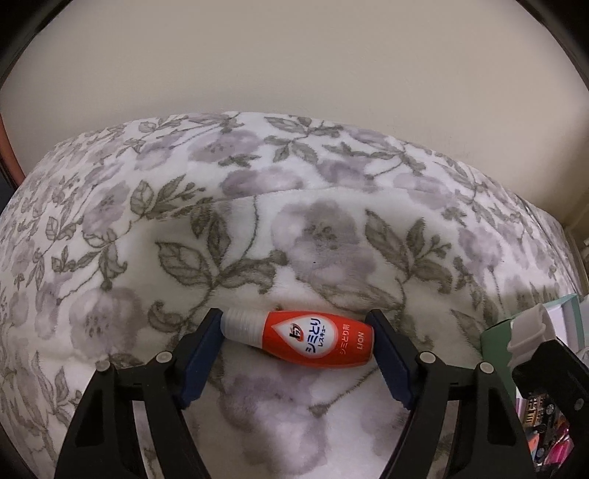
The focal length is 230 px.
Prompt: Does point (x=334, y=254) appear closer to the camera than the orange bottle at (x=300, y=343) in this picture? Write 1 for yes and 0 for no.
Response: 0

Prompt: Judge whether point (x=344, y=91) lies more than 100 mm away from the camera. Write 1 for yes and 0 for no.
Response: 1

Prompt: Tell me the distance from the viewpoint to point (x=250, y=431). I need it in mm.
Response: In camera coordinates, point (x=250, y=431) has a depth of 86 mm.

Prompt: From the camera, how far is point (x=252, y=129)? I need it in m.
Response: The distance from the camera to point (x=252, y=129) is 0.224 m.

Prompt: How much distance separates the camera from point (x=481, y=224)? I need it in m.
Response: From the lens, point (x=481, y=224) is about 0.173 m away.

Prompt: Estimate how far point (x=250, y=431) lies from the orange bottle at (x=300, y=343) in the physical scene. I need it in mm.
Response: The actual distance between the orange bottle at (x=300, y=343) and point (x=250, y=431) is close to 56 mm.

